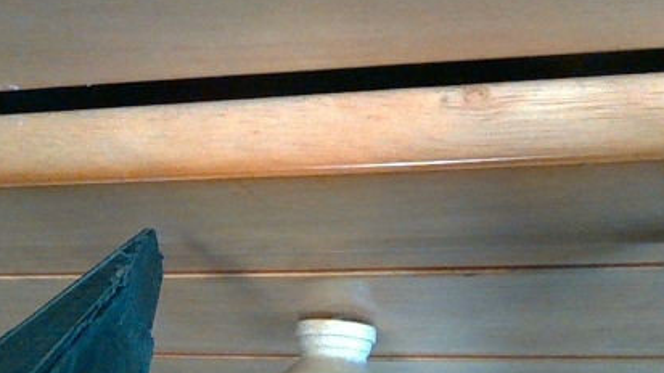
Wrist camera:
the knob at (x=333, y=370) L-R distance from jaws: 0.013 meters to the left
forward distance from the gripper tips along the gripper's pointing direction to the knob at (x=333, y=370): 0.009 meters
